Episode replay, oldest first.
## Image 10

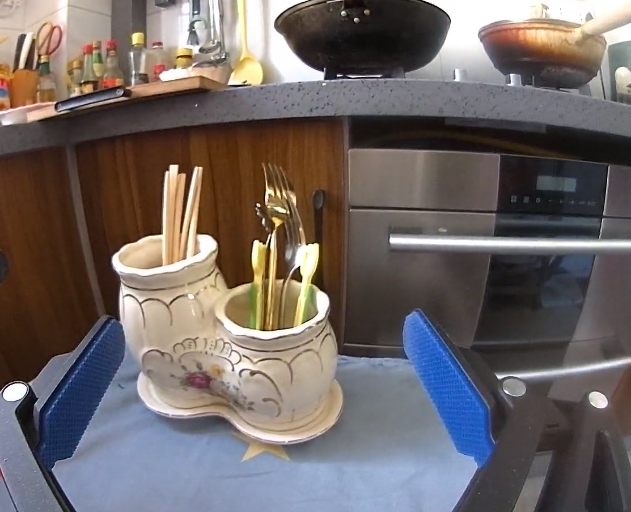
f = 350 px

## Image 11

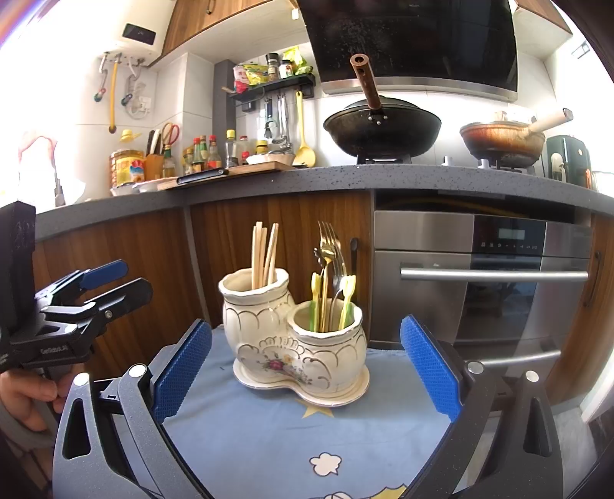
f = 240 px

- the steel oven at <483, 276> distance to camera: 33.7 cm
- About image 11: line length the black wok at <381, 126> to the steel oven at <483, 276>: 41.0 cm
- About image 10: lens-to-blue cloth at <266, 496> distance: 20.7 cm
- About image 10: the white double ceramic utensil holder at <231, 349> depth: 22.3 cm
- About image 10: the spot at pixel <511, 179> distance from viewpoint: 39.5 cm
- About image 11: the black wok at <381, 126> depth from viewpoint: 49.9 cm
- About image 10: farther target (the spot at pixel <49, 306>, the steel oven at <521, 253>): The spot at pixel <49, 306>
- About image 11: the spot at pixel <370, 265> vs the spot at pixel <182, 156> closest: The spot at pixel <370, 265>
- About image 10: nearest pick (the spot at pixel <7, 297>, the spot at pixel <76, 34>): The spot at pixel <7, 297>
